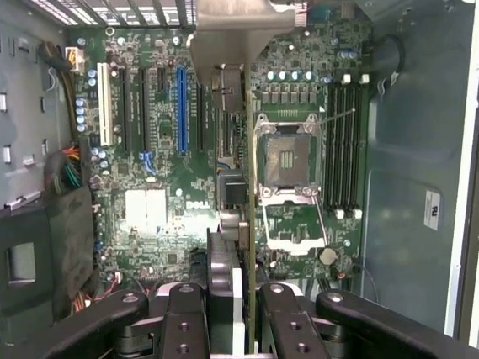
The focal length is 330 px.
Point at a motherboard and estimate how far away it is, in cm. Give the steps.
Pixel: (163, 146)
Edges: (91, 158), (363, 141)
Apparent size = sqrt((363 - 91)^2 + (158 - 141)^2) = 273 px
Real size ≈ 30.0 cm
Depth = focal length * real size / apparent size = 330 * 30.0 / 273 = 36.3 cm
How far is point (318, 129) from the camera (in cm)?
36.7
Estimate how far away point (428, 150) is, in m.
0.266
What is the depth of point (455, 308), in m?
0.239
